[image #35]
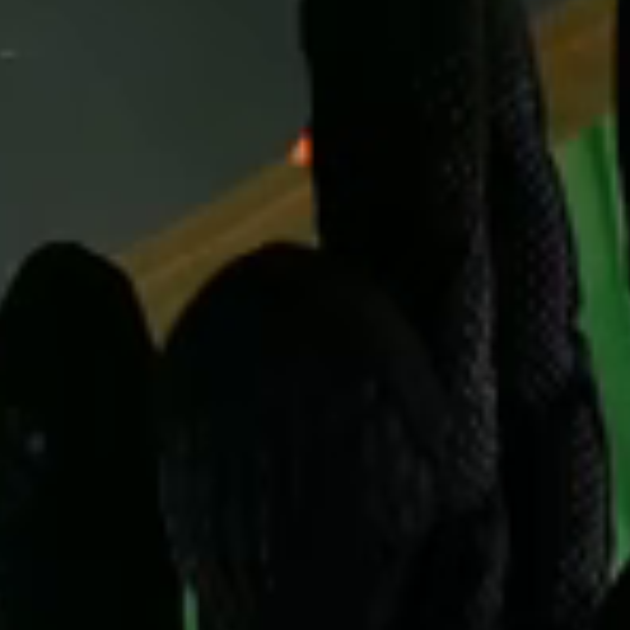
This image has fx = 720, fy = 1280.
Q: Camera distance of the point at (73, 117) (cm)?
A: 20.7 cm
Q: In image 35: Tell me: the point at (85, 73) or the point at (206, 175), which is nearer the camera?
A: The point at (85, 73)
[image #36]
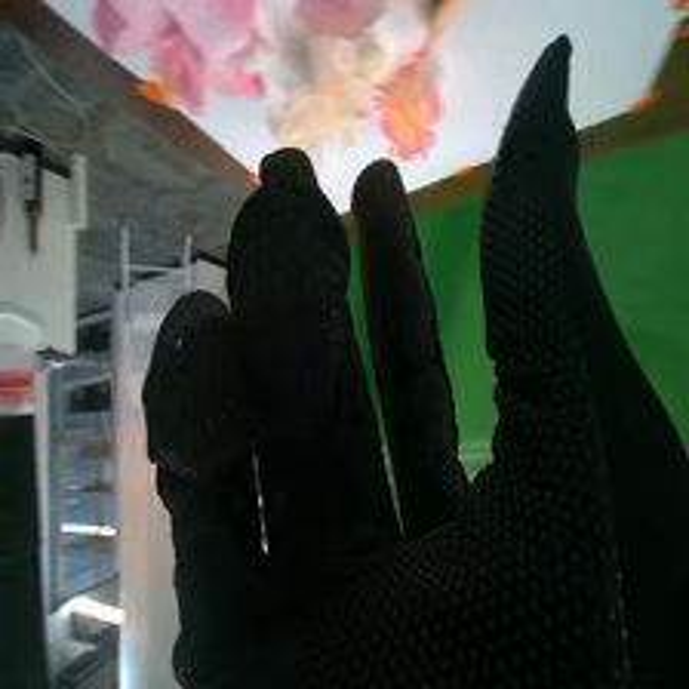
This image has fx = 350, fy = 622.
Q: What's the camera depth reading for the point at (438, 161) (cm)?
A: 31.2 cm
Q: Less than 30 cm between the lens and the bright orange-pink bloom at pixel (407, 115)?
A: Yes
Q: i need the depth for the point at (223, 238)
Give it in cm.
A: 259.6 cm
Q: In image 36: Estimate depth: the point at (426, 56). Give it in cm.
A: 21.4 cm
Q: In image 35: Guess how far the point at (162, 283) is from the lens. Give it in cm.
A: 30.4 cm
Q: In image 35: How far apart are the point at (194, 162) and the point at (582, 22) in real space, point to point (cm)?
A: 16.6 cm
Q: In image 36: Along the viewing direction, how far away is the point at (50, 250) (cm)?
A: 170.5 cm
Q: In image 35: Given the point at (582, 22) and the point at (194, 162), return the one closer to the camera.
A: The point at (194, 162)
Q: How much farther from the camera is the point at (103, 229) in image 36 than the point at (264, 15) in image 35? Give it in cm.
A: 208.7 cm
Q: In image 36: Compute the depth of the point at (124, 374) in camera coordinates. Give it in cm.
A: 296.2 cm
